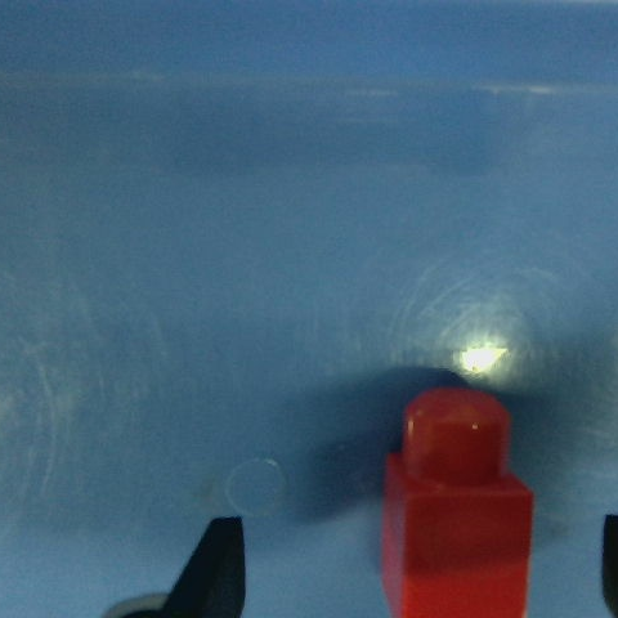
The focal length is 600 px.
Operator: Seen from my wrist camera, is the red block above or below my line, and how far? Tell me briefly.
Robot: Moving 0.4 in up aligns it.
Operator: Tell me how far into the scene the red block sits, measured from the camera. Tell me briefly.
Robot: I'd estimate 5.7 in.
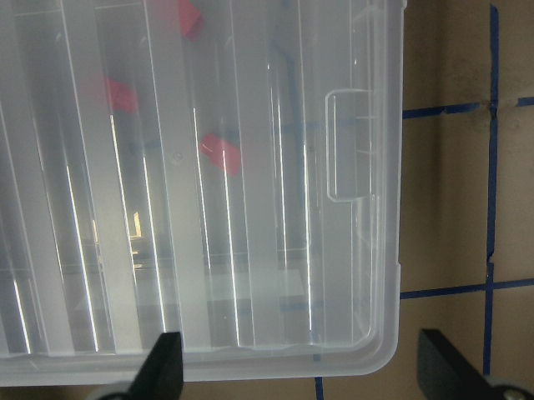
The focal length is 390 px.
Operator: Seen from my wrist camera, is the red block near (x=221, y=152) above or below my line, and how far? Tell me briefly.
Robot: Moving 3.3 in up aligns it.
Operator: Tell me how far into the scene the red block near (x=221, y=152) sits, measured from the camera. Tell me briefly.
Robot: I'd estimate 14.9 in.
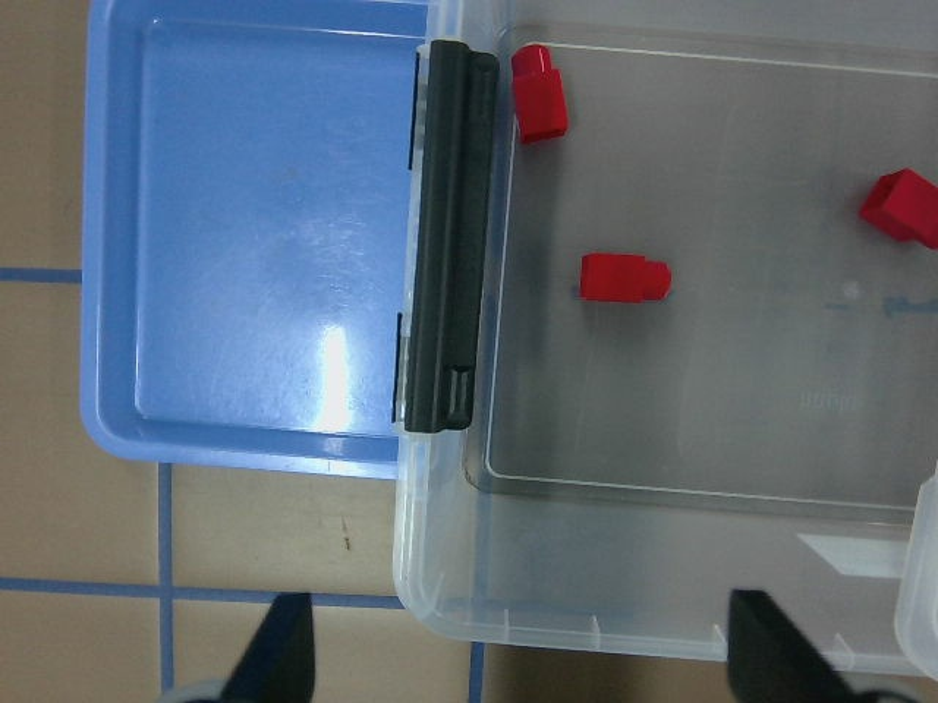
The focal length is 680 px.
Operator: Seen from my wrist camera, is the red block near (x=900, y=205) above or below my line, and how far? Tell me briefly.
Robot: Moving 5.0 in up aligns it.
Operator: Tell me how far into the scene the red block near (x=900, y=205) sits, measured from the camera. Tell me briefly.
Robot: I'd estimate 17.9 in.
